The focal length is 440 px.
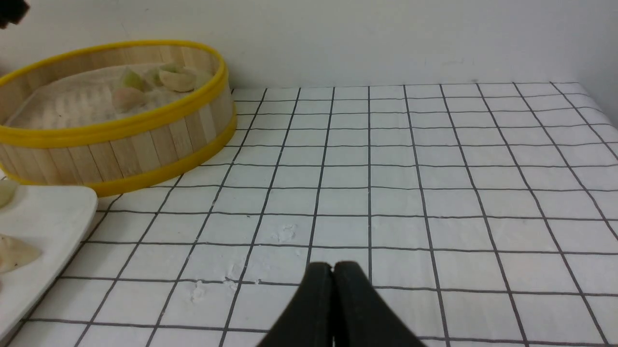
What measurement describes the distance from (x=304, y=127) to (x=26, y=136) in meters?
0.272

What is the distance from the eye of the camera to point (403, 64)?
57.7 centimetres

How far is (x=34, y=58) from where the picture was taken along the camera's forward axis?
24.39 inches

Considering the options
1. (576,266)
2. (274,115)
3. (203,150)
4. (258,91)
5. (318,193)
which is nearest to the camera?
(576,266)

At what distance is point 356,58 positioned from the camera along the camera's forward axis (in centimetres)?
57.6

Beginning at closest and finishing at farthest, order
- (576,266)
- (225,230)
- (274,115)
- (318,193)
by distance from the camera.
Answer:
(576,266), (225,230), (318,193), (274,115)

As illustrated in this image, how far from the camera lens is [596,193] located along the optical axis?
377mm

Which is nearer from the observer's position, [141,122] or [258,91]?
[141,122]

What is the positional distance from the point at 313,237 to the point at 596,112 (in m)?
0.368

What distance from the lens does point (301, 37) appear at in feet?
1.861

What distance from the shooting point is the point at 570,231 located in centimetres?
34.2

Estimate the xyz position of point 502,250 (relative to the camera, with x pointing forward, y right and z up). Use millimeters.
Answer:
(330, 138, -52)

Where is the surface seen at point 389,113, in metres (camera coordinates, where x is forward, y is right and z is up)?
(0.529, 0.086, 0.082)

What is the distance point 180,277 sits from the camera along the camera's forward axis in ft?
1.077

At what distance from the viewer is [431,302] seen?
0.967ft

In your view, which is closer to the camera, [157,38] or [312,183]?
[312,183]

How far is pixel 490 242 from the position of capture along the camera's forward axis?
0.339 metres

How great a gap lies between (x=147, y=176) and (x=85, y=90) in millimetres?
202

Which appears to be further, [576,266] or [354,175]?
[354,175]

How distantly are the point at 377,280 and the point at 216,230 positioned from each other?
0.144 m

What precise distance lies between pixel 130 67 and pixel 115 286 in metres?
0.353

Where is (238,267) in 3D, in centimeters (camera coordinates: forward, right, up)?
(33.4, -6.1, -6.5)

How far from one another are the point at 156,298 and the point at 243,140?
0.735 feet
